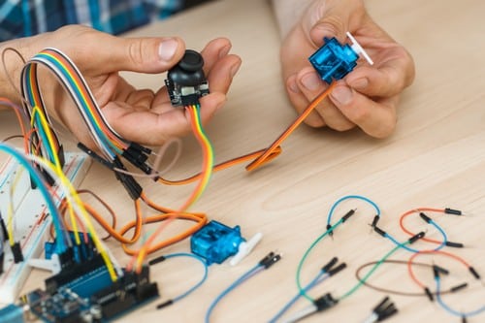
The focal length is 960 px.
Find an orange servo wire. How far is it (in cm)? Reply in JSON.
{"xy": [259, 153], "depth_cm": 56.0}
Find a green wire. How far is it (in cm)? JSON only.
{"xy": [306, 256], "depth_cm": 49.5}
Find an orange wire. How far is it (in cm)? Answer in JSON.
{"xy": [225, 166], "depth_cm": 55.6}
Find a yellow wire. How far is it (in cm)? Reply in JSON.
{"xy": [56, 164], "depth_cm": 52.7}
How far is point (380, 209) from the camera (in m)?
0.524
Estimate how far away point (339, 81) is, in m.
0.569
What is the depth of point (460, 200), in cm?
52.6
